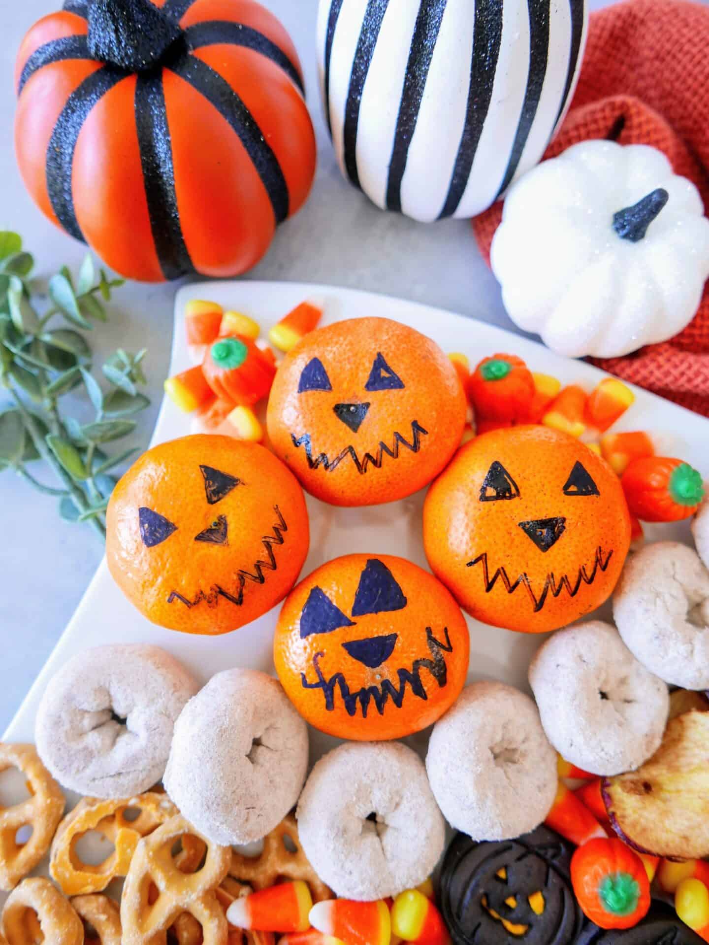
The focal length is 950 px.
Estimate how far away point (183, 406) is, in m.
0.31
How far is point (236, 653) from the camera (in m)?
0.30
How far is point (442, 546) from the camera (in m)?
0.27
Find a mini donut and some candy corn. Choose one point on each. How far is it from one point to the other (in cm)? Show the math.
Mini donut: pixel (238, 758), depth ≈ 25.9 cm
Candy corn: pixel (274, 909), depth ≈ 27.7 cm
Offset across the image ≈ 5.0 cm
Depth offset = 27.7 - 25.9 = 1.8 cm
Total distance = √(offset across the image² + depth offset²) = √(5.0² + 1.8²) = 5.3 cm
